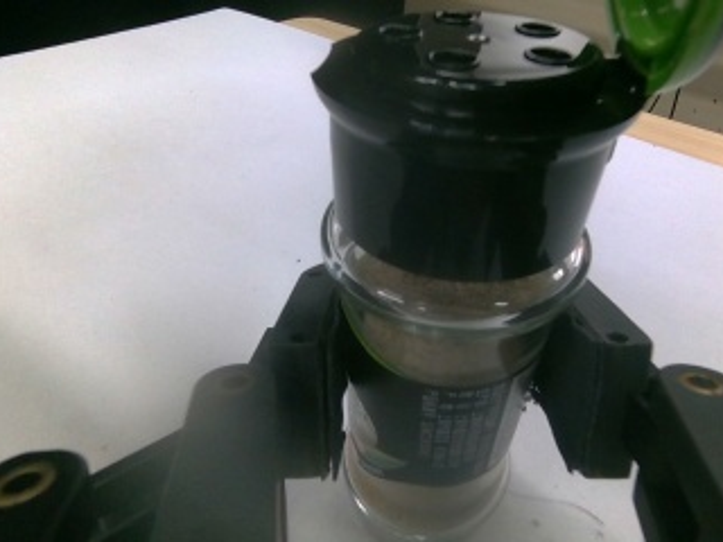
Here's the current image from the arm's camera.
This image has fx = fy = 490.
Input: I want to know how far point (59, 387) is from the camera. I need it in cm. Answer in JSON.
Output: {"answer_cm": 14.9}
Input: I want to know how far point (509, 265) is from the camera. I need it in cm. Answer in JSON.
Output: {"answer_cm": 5.2}
Input: I want to know how far point (105, 423) is from the camera. I need it in cm. Answer in JSON.
Output: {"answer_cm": 13.9}
Input: I want to know how far point (290, 41) is from the camera. I need it in cm. Answer in JSON.
Output: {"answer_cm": 39.0}
Input: I want to know how far point (299, 432) is from the camera. I need it in cm. Answer in JSON.
Output: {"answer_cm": 7.2}
Input: I want to know how far point (658, 193) is from the camera. I need it in cm. Answer in JSON.
Output: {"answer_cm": 22.4}
Input: Would you say point (315, 500) lies more than 20 centimetres from where the camera is? Answer in JSON.
Output: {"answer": false}
